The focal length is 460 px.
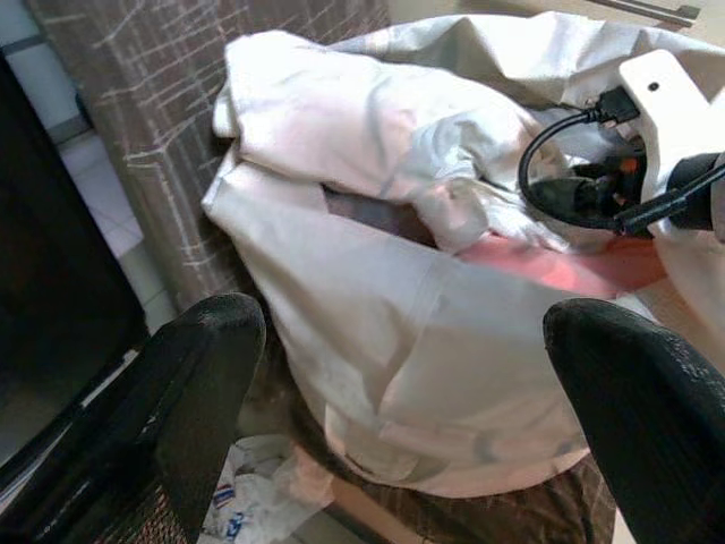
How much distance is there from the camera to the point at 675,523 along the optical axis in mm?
63

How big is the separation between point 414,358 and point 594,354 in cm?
17.7

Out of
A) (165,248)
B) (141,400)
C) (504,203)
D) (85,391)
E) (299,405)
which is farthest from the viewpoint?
(85,391)

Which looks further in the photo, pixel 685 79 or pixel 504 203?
pixel 504 203

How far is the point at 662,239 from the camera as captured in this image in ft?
0.940

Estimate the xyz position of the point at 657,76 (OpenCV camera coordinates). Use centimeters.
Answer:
(16.7, -11.3, 26.1)

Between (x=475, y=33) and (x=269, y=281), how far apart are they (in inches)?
10.59

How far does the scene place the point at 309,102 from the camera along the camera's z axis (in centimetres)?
34.8

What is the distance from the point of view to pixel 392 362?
10.53 inches

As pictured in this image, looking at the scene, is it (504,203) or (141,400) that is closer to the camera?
(141,400)

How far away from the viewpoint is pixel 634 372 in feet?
0.232

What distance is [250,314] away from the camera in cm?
9.4

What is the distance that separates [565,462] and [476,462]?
13.6 cm

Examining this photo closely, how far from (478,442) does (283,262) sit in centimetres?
16.8

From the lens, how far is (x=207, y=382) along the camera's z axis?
7.2cm

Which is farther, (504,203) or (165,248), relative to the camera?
(165,248)

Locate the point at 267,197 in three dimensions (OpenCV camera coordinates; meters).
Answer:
(-0.068, -0.052, 0.316)

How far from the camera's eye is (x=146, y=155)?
13.26 inches

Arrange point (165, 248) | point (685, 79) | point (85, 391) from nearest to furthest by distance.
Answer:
point (685, 79), point (165, 248), point (85, 391)

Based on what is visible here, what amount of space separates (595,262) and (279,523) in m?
0.635

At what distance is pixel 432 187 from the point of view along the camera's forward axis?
0.375m

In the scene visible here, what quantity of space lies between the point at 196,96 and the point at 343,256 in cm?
20.5

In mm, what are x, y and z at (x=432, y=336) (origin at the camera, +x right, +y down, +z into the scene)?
(34, 32, 239)
